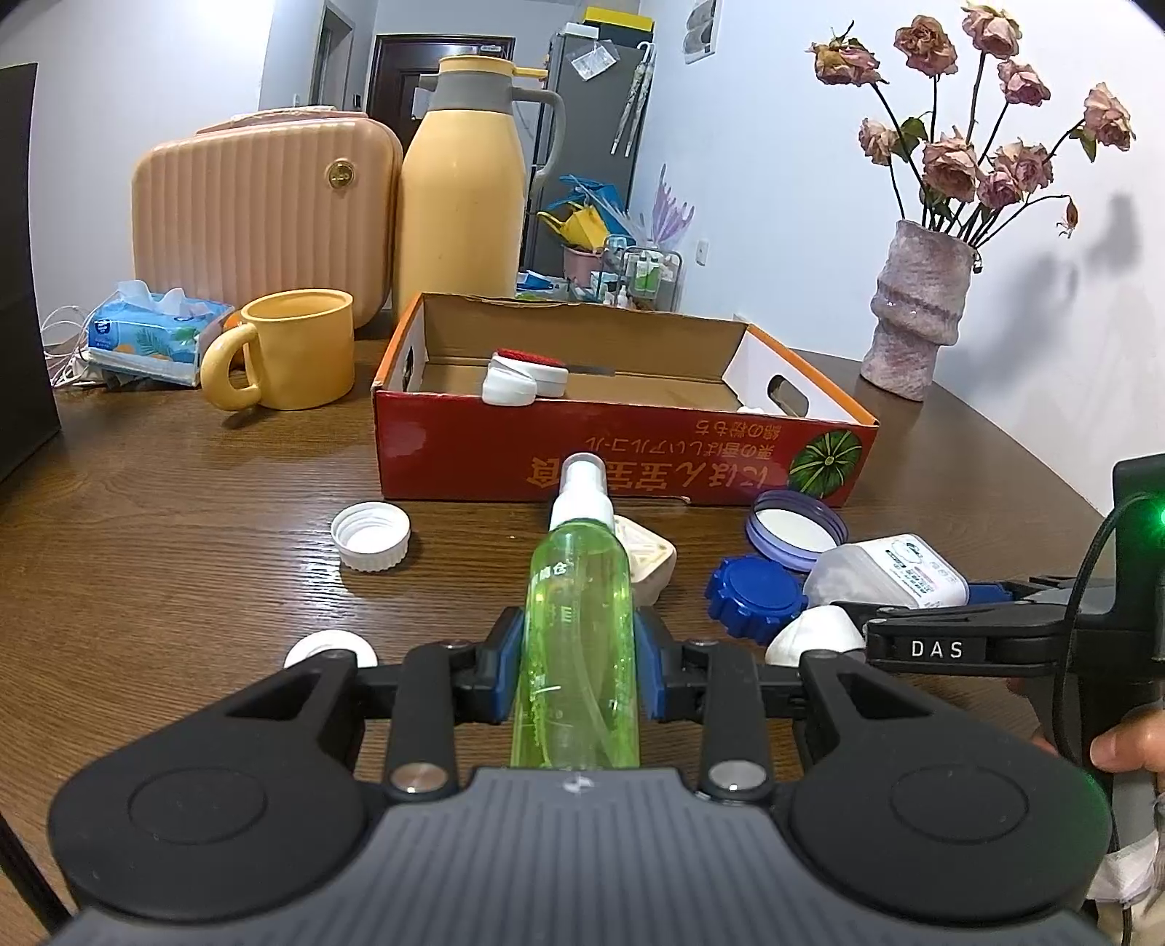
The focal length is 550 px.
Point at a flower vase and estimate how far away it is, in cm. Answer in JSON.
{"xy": [924, 280], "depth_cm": 56.9}
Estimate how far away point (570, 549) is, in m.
0.15
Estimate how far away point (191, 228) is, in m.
0.41
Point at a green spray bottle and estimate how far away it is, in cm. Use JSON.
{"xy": [576, 714], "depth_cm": 11.6}
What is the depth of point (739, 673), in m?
0.09
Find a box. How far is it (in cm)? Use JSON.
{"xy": [665, 425], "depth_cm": 30.5}
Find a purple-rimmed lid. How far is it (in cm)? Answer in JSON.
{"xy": [791, 527], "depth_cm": 33.8}
